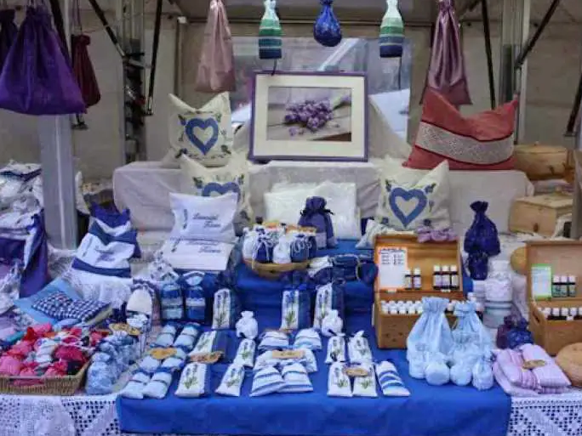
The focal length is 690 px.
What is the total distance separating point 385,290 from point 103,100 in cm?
436

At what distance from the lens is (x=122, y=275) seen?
325 cm

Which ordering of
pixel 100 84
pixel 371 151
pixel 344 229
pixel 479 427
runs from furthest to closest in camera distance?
pixel 100 84
pixel 371 151
pixel 344 229
pixel 479 427

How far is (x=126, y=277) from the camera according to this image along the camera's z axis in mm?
3251

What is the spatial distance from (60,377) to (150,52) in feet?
14.1

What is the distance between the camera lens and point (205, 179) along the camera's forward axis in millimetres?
3802

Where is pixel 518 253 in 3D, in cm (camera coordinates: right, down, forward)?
(109, 17, 326)

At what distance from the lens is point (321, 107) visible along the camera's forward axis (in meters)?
4.43

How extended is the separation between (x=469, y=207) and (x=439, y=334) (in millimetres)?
1525

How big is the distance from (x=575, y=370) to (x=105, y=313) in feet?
6.41

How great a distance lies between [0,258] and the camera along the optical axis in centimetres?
364

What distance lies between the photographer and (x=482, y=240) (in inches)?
127

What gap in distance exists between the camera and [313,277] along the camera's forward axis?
311 centimetres

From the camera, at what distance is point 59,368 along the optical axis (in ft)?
8.37

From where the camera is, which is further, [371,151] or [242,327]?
[371,151]

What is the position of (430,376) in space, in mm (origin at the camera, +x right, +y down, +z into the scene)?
(501, 573, 2474)

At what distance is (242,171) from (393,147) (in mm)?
1165

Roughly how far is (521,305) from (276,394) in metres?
1.26

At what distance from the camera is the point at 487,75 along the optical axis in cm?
628

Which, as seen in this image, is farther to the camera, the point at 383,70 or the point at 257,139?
the point at 383,70

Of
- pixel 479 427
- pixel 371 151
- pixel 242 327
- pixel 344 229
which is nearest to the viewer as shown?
pixel 479 427

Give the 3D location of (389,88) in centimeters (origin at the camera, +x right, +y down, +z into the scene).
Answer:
(94, -123, 651)
